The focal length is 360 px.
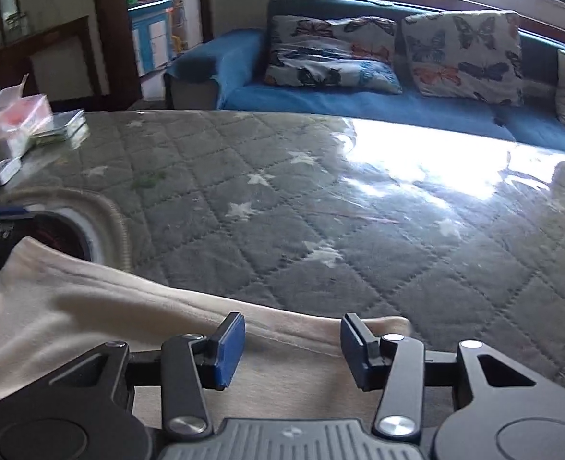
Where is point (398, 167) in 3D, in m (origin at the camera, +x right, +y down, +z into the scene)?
(0.103, -0.057, 0.305)

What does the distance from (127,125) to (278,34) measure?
1390 millimetres

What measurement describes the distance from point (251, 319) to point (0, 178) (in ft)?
1.160

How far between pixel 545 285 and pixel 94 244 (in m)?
0.325

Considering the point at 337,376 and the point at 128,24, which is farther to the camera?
the point at 128,24

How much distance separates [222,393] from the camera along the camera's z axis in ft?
0.484

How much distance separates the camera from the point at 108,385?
66mm

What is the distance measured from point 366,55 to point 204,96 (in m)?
0.785

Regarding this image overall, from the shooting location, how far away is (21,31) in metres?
1.782

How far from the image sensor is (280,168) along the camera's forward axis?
12.01 inches

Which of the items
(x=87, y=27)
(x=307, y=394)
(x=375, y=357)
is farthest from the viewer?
(x=87, y=27)

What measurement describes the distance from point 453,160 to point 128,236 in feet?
0.974

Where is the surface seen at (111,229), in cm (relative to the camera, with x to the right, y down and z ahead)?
(-13.3, -0.1, 25.5)

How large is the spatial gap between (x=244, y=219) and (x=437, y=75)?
5.014ft

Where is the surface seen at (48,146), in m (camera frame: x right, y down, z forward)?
(-0.306, -0.109, 0.385)

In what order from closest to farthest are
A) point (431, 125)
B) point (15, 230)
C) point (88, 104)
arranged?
1. point (15, 230)
2. point (431, 125)
3. point (88, 104)

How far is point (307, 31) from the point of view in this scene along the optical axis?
1484 millimetres

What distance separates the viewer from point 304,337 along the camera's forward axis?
0.552ft

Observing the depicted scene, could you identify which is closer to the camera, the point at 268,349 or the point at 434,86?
the point at 268,349

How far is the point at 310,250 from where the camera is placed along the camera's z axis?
228 mm

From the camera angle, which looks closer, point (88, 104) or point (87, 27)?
point (87, 27)

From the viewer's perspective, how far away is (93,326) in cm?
18.0

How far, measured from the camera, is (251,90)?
1.321 m
